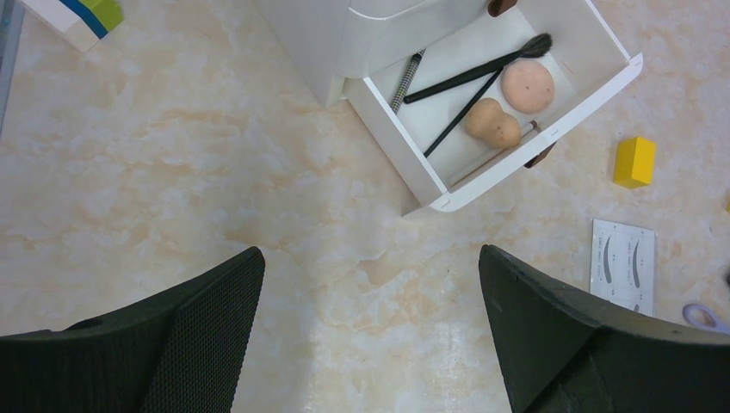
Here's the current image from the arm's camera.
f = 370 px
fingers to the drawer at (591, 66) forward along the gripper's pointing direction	27.7 cm
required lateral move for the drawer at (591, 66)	right
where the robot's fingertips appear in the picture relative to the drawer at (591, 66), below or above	below
